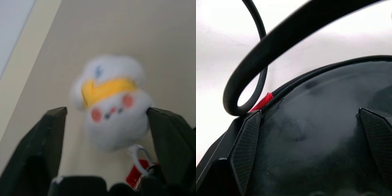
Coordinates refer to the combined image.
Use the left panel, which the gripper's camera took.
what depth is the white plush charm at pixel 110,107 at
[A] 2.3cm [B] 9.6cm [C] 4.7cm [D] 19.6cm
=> [B] 9.6cm
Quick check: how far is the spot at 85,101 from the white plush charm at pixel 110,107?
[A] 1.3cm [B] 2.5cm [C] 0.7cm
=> [B] 2.5cm
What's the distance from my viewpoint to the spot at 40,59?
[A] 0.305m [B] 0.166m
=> [A] 0.305m
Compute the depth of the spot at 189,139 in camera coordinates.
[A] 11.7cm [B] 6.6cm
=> [B] 6.6cm
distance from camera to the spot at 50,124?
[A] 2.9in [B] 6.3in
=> [A] 2.9in
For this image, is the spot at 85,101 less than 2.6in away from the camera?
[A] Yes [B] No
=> [B] No
